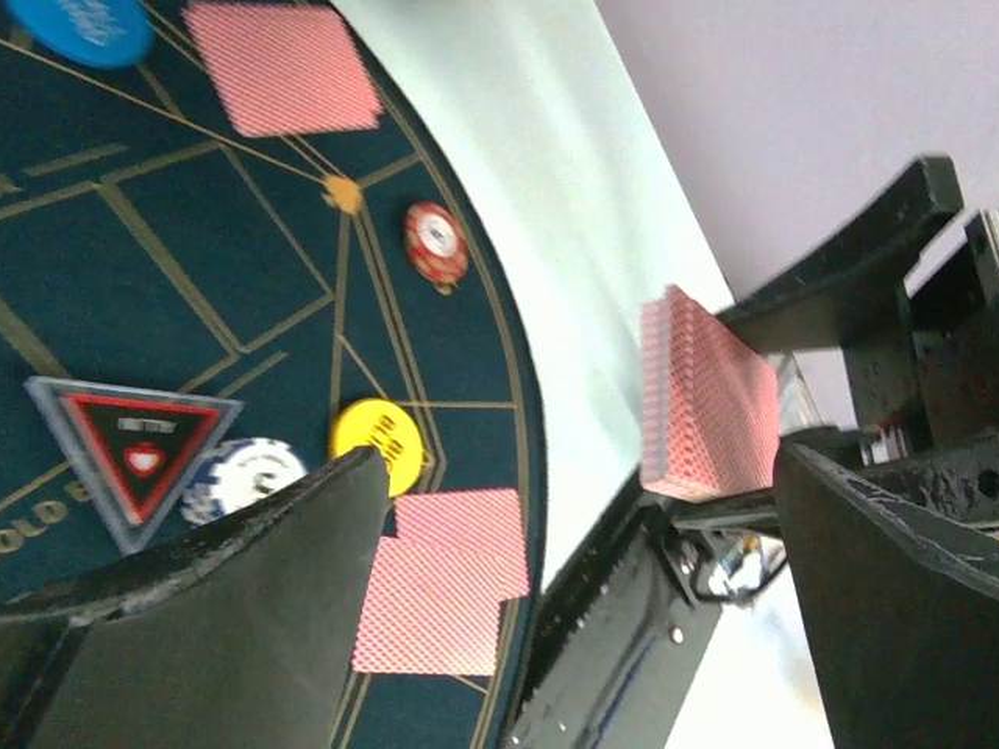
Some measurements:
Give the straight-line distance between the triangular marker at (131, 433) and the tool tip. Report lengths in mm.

About 201 millimetres from the triangular marker at (131, 433).

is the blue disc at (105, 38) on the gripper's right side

No

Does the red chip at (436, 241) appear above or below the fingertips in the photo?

In the photo, the red chip at (436, 241) is above the fingertips.

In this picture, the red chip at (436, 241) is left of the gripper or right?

The answer is left.

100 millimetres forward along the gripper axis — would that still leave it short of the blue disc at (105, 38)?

Yes

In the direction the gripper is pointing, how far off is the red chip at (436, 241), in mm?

The red chip at (436, 241) is 237 millimetres ahead.

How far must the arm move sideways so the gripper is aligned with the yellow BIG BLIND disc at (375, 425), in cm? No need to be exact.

Around 10 centimetres to the left.

